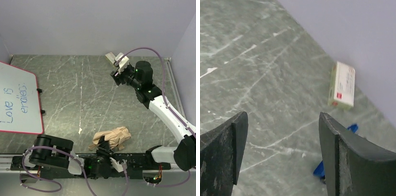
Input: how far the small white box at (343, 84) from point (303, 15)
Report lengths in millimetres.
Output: 220 mm
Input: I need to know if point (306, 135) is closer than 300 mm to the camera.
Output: no
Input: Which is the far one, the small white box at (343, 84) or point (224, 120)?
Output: the small white box at (343, 84)
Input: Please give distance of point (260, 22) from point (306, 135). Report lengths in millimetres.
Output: 311 mm
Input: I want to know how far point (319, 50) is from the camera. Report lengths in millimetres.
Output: 575 mm
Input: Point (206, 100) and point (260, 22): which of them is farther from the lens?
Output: point (260, 22)
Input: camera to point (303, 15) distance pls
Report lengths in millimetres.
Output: 563 mm
